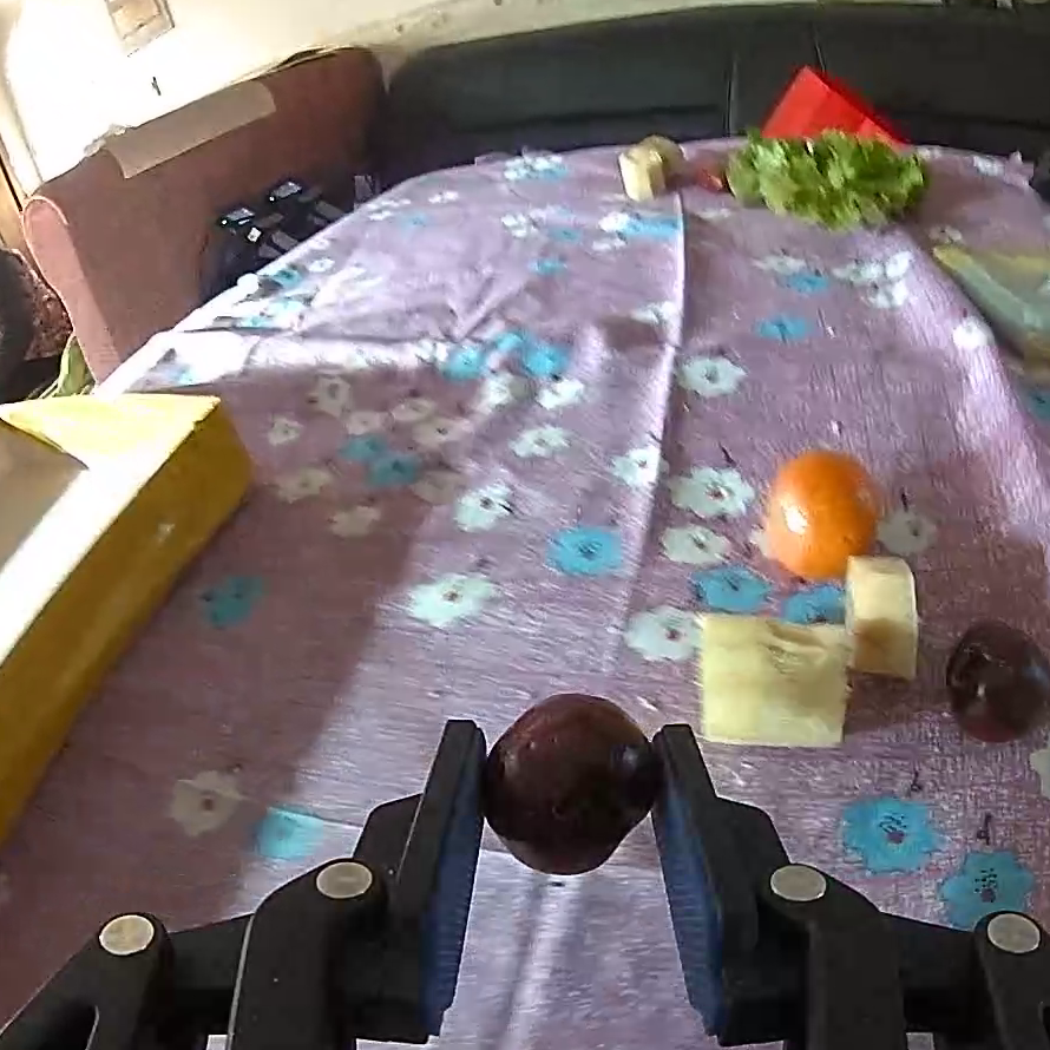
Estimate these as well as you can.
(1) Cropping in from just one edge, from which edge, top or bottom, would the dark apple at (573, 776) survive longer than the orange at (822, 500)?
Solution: top
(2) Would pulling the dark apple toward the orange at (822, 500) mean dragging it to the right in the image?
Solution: yes
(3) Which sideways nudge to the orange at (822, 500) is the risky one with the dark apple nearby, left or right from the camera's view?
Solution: left
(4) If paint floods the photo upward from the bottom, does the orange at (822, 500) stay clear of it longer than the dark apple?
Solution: yes
